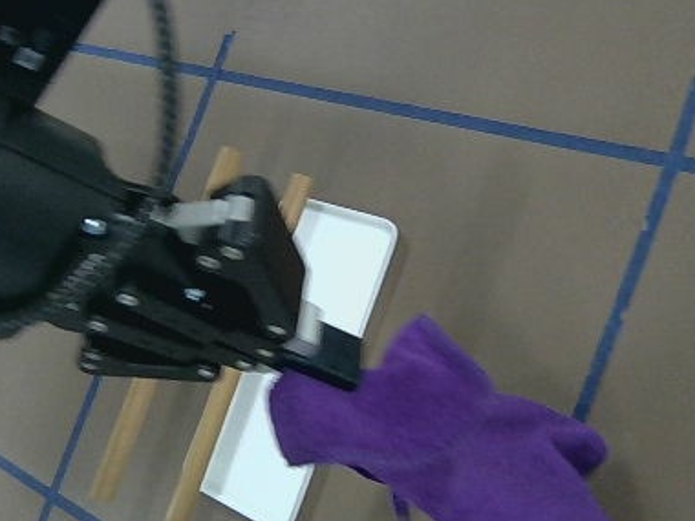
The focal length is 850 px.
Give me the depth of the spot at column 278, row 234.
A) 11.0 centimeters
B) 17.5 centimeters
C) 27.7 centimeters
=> C
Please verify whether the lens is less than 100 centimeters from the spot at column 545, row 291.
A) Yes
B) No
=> A
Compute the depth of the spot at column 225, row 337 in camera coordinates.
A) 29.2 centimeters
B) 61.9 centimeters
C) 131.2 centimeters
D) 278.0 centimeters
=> A
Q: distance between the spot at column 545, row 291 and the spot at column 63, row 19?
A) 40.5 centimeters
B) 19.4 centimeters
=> A
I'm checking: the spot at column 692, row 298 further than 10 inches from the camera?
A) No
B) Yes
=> B
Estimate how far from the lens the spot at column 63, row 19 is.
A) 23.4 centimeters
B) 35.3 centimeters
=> A
